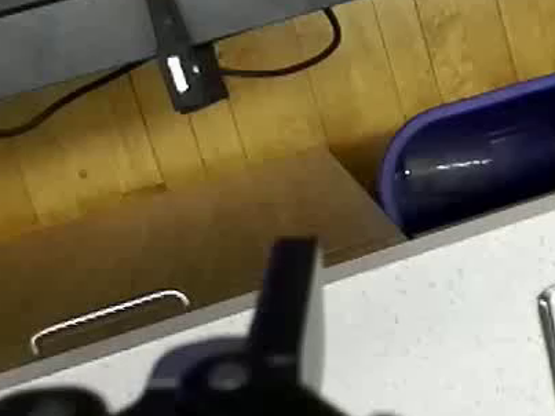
- the spot at pixel (536, 131) depth estimate: 1.20 m.
- d(the spot at pixel (29, 244), the spot at pixel (135, 26)): 0.81 m.
- sensor-to-spot at pixel (490, 66) distance: 1.42 m.
- closer to camera (the spot at pixel (495, 227) vs the spot at pixel (160, 115)): The spot at pixel (495, 227).
- straight-line distance the spot at pixel (526, 28) to the spot at pixel (495, 227): 0.90 m.
- the spot at pixel (135, 26) camera range: 0.55 m.
- depth of the spot at pixel (526, 28): 1.41 m.
